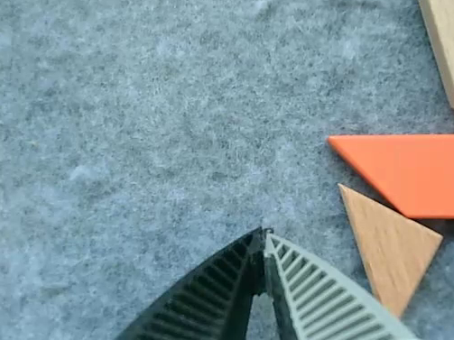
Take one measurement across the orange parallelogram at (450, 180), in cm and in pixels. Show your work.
True size ≈ 2.4 cm
Edges: (450, 217), (451, 134)
Apparent size = √((451 − 450)² + (217 − 134)²) = 83 px
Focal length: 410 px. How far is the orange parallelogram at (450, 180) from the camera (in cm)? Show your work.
Distance from the camera = focal length × true size / apparent size = 410 × 2.4 / 83 = 11.9 cm
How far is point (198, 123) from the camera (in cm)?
13.9
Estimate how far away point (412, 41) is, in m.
0.133
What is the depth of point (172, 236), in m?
0.138
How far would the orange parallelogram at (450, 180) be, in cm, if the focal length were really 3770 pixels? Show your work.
Distance from the camera = focal length × true size / apparent size = 3770 × 2.4 / 83 = 109.0 cm
